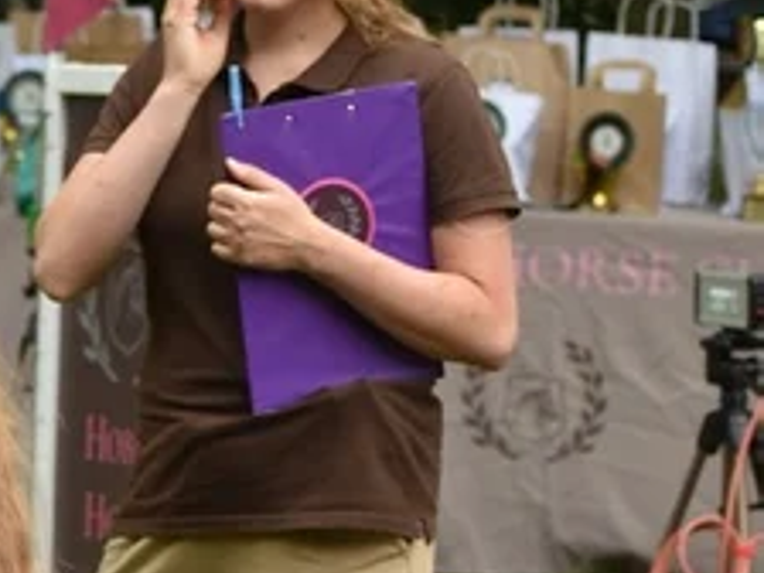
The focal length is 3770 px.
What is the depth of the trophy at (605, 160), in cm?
962.5
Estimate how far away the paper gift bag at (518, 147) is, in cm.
960.2
